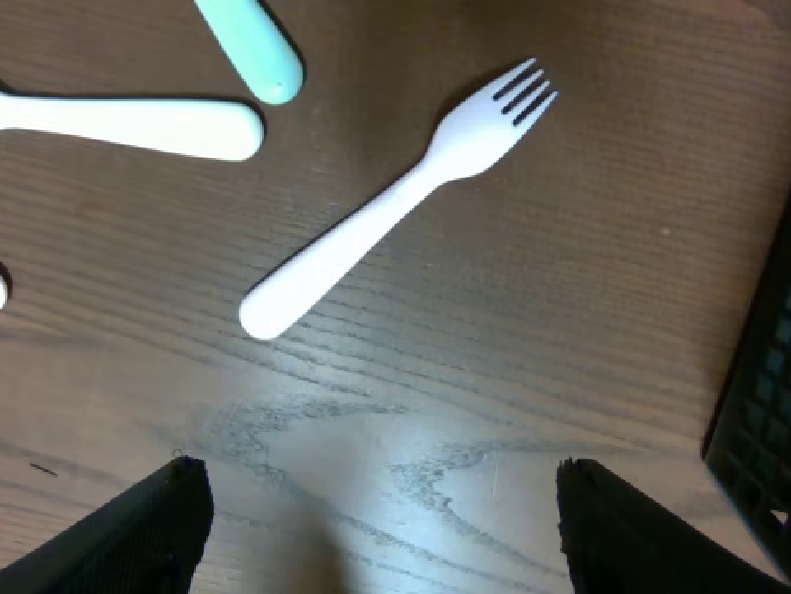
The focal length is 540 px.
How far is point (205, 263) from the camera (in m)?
0.230
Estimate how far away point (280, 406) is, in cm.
24.5
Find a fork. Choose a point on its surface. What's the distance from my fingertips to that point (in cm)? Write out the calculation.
Where the fingertips would meet: pixel (373, 487), depth ≈ 9.5 cm
Fork: pixel (485, 124), depth ≈ 20.5 cm
Forward = object depth - fingertip depth = 20.5 - 9.5 = 11.0 cm
Right of the fingertips ≈ 4.2 cm
Down from the fingertips ≈ -10.0 cm
Straight-line distance = sqrt(forward^2 + right^2 + down^2) = sqrt(11.0^2 + 4.2^2 + (-10.0)^2) = 15.4 cm
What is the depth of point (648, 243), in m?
0.222
